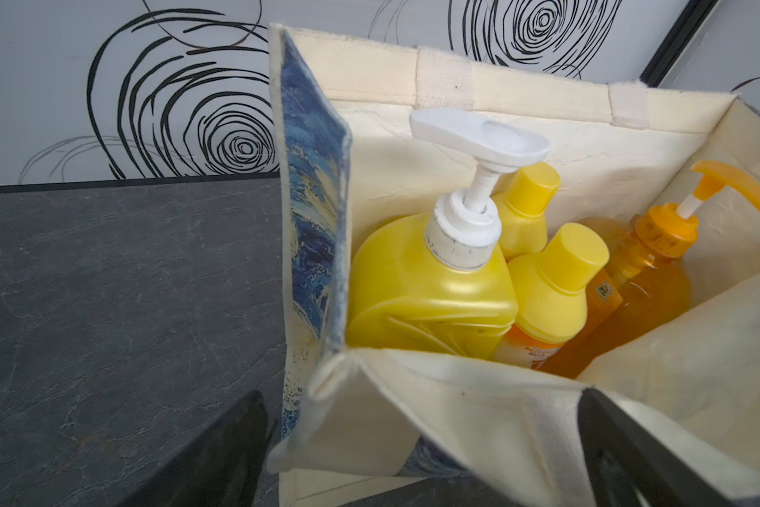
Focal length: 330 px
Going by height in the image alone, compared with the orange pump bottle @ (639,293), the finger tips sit lower.
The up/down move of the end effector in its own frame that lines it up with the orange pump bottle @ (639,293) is 7.3 cm down.
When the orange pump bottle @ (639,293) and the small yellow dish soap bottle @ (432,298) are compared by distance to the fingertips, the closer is the small yellow dish soap bottle.
